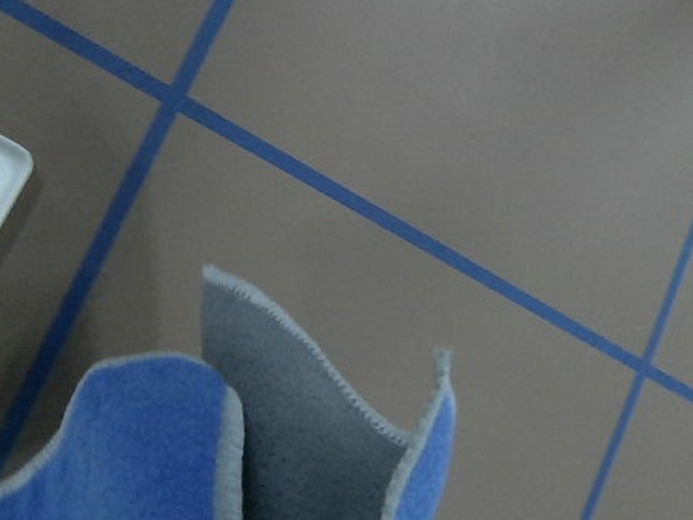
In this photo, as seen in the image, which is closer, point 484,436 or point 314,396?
point 314,396

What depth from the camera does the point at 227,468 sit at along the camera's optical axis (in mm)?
173

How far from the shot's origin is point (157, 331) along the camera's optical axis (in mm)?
399

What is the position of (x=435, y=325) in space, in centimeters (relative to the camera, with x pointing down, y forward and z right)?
(4.3, 47.7, 5.8)

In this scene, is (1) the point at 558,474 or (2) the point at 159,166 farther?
(1) the point at 558,474

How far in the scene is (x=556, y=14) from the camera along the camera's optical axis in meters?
0.496

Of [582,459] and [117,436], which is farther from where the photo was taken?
[582,459]

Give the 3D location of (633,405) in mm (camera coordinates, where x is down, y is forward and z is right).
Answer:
(112, 561, 220)

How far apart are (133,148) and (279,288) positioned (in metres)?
0.117

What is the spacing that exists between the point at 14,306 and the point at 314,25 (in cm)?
23.1

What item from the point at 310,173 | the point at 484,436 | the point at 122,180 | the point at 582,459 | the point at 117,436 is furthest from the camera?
the point at 582,459

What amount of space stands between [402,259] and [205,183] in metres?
0.137

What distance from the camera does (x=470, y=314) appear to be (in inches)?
19.25

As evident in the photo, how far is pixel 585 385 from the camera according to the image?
21.20 inches

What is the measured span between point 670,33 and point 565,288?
8.38 inches

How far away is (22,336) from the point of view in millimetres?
369

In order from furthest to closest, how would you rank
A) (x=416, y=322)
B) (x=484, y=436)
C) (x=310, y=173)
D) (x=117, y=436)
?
1. (x=484, y=436)
2. (x=416, y=322)
3. (x=310, y=173)
4. (x=117, y=436)

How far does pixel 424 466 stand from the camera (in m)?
0.177

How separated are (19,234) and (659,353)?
468 mm

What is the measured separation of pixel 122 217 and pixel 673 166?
0.415m

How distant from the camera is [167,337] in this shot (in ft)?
1.318

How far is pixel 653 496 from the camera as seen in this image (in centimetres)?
57.9

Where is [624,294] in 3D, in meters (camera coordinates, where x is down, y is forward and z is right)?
(0.026, 0.547, 0.209)
